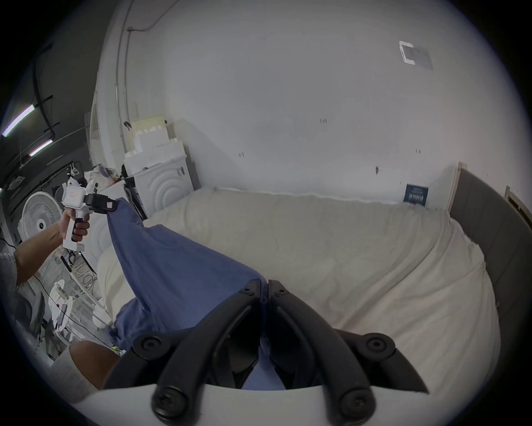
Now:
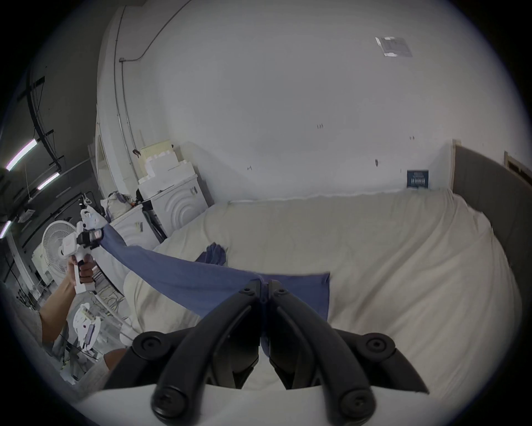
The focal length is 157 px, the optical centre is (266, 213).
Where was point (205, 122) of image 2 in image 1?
[203, 101]
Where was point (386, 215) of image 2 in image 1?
[380, 228]
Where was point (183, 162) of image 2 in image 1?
[173, 140]
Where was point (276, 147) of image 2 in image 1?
[273, 137]
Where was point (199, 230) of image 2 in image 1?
[179, 214]
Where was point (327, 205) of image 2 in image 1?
[318, 207]
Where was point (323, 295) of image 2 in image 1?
hidden
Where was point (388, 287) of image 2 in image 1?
[374, 310]
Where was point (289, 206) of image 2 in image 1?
[278, 201]
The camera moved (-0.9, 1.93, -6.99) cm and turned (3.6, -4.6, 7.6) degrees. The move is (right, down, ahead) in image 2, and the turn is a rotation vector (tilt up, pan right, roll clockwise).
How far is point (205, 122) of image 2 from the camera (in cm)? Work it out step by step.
In image 1: (203, 101)
Lens distortion: too large to triangulate
Depth ≈ 125.3 cm
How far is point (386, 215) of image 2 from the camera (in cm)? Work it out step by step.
In image 1: (380, 228)
Lens distortion: too large to triangulate
Depth ≈ 59.3 cm
